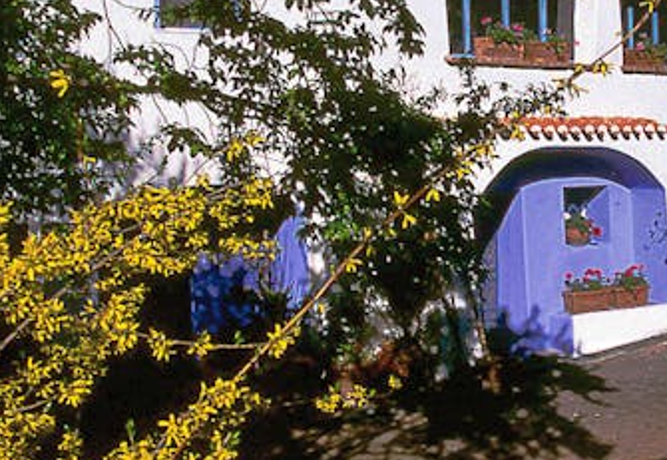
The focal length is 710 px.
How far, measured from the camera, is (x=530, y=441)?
22.5 ft

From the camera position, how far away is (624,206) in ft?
36.6

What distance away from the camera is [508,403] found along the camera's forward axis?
8.02m

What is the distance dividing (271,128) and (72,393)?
8.88ft

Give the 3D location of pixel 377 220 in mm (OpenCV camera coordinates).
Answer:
(329, -76, 5163)

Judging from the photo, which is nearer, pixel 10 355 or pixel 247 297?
pixel 10 355

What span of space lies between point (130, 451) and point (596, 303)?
9.45m

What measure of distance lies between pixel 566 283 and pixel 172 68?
786 centimetres

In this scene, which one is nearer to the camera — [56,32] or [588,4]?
[56,32]

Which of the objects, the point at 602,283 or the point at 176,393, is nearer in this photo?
the point at 176,393

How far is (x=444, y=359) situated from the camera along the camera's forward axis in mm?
9078

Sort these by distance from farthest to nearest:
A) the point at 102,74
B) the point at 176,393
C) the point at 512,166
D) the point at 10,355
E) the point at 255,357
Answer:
1. the point at 512,166
2. the point at 176,393
3. the point at 10,355
4. the point at 102,74
5. the point at 255,357

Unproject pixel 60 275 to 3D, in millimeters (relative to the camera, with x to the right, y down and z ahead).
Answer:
(-853, 138, 2430)

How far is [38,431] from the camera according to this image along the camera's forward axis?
2.67 m

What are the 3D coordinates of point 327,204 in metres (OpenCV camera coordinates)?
(-0.03, -0.18, 4.98)

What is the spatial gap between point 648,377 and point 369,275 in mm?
3763

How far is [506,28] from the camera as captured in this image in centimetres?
982

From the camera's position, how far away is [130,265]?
2.45 metres

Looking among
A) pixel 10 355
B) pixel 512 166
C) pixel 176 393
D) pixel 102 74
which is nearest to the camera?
pixel 102 74

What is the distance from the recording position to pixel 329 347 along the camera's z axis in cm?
829

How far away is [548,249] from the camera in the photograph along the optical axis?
10608 millimetres

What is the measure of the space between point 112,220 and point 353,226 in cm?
250

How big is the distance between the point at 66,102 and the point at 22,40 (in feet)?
1.51
